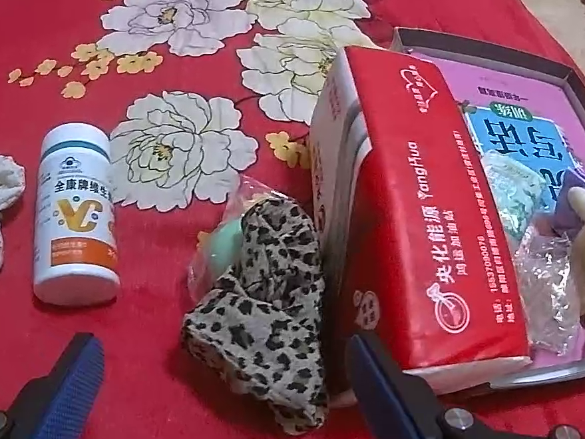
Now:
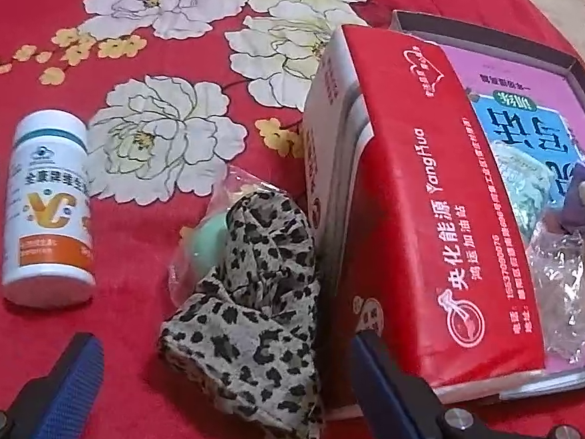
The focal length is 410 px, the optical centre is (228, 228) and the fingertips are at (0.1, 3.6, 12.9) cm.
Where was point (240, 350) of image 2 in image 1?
[254, 337]
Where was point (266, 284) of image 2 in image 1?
[277, 281]
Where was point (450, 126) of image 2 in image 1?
[442, 139]
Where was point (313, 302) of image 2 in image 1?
[319, 297]
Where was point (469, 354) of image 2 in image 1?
[455, 339]
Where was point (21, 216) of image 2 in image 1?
[51, 220]
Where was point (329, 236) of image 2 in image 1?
[332, 238]
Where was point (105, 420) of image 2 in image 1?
[130, 405]
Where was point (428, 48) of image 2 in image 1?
[425, 67]
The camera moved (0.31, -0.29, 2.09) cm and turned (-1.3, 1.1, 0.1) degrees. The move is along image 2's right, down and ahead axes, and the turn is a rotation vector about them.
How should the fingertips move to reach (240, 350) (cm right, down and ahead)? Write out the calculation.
In image 1: (254, 337)
Lens distortion: small
Corrected for the turn = (254, 337) rotated by (1.3, -1.1, -0.1) degrees = (246, 327)
Shift in y = 327 - 350 = -23 px
Pixels from centre = 327 - 228 = 99 px
Depth = (focal length * move down - pixels from centre * move ahead) / shift = (410 * (-0.29) - 99 * 2.09) / (-23) = (-118.9 - 206.91) / (-23) = -325.81 / (-23) = 14.2 cm
Right of the camera = (x - centre x) * depth / focal length = (240 - 228) * 14.2 / 410 = 0.4 cm
Down from the camera = (y - centre y) * depth / focal length = (350 - 228) * 14.2 / 410 = 4.2 cm
Offset = (right, down, depth) - fingertips = (0.4, 4.2, 14.2) - (0.1, 3.6, 12.9) = (0.3, 0.6, 1.3) cm
Is that point where the fingertips would close? maybe
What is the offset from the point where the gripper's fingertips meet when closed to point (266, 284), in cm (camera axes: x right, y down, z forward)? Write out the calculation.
In image 1: (277, 281)
Lens distortion: small
Corrected for the turn = (277, 281) rotated by (1.3, -1.1, -0.1) degrees = (269, 271)
Shift in y = 271 - 284 = -13 px
Pixels from centre = 271 - 228 = 43 px
Depth = (focal length * move down - pixels from centre * move ahead) / shift = (410 * (-0.29) - 43 * 2.09) / (-13) = (-118.9 - 89.87) / (-13) = -208.77 / (-13) = 16.1 cm
Right of the camera = (x - centre x) * depth / focal length = (266 - 228) * 16.1 / 410 = 1.5 cm
Down from the camera = (y - centre y) * depth / focal length = (284 - 228) * 16.1 / 410 = 2.2 cm
Offset = (right, down, depth) - fingertips = (1.5, 2.2, 16.1) - (0.1, 3.6, 12.9) = (1.4, -1.4, 3.2) cm
Is that point where the fingertips would close? no
